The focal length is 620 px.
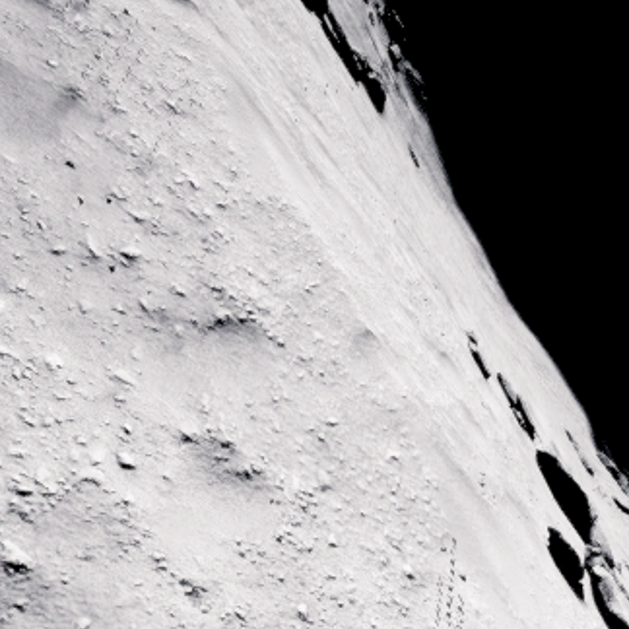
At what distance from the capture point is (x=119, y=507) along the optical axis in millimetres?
3156

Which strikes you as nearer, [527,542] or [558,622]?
[558,622]

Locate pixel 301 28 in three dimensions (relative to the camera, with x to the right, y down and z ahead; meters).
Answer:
(-0.24, -5.65, 11.73)

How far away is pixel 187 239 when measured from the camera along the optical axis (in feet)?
15.2

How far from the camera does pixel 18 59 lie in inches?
175

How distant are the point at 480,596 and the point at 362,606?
1293 millimetres

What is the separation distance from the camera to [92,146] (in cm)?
449

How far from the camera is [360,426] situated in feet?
15.8

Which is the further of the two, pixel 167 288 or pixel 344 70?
pixel 344 70

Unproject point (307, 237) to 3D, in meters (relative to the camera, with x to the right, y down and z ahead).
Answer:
(-0.06, -0.73, 5.68)

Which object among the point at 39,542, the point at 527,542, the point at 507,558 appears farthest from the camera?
the point at 527,542

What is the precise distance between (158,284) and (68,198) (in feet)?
2.63

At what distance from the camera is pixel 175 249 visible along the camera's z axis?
4.51 meters

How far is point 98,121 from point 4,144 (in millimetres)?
839

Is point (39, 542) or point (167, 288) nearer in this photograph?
point (39, 542)

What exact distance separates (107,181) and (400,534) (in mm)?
3245

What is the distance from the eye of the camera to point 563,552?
7462 mm

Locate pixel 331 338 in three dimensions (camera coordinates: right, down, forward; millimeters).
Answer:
(143, 177, 5140)

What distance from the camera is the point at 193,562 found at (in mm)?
3244

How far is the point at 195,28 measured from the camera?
6.33 meters

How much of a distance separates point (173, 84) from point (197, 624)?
4.39 metres

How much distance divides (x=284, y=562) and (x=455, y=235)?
17756mm

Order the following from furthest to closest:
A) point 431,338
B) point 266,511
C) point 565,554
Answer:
point 431,338 → point 565,554 → point 266,511
